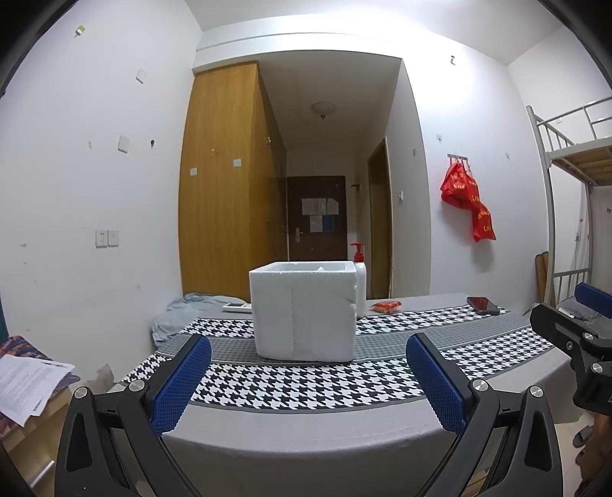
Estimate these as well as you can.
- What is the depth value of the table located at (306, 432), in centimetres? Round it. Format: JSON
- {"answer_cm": 22}
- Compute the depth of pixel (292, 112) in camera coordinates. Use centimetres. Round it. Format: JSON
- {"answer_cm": 253}
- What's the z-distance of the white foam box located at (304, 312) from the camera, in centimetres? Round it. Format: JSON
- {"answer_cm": 38}
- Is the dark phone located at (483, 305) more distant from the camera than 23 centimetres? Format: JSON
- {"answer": true}
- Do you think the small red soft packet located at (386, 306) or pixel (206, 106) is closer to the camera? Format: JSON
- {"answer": "small red soft packet located at (386, 306)"}
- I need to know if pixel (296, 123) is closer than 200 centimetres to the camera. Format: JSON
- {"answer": false}
